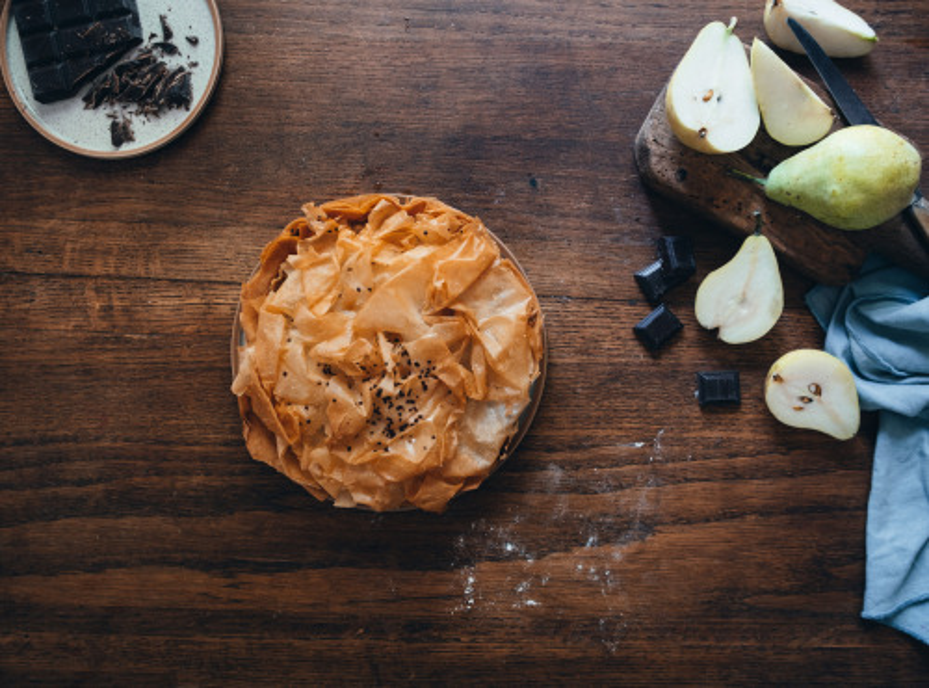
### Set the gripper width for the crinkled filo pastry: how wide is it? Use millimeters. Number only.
190

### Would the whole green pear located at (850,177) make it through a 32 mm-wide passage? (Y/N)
N

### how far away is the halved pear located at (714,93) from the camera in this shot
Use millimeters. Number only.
582

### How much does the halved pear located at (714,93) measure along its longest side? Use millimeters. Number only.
85

